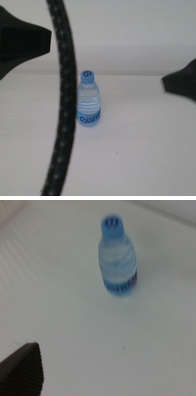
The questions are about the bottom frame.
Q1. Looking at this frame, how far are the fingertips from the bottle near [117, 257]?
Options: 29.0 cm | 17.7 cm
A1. 29.0 cm

